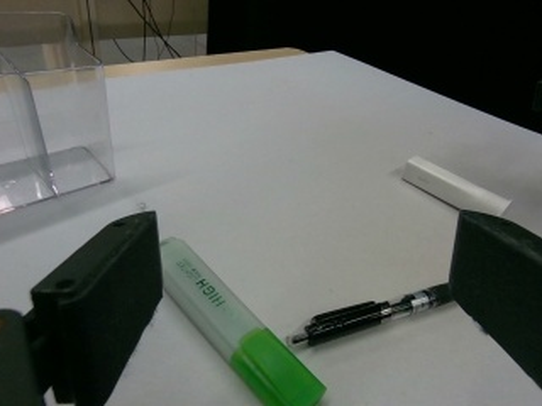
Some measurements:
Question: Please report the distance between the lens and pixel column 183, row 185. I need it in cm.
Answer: Approx. 28.2 centimetres.

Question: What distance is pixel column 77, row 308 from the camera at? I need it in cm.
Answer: Approx. 6.0 centimetres.

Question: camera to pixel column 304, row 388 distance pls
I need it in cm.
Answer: Approx. 15.7 centimetres.

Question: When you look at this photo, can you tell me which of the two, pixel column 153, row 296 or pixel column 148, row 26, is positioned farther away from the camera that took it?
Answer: Pixel column 148, row 26.

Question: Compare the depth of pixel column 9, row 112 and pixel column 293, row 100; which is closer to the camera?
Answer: Pixel column 9, row 112.

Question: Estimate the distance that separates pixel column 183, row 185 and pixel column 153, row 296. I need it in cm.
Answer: Approx. 20.1 centimetres.

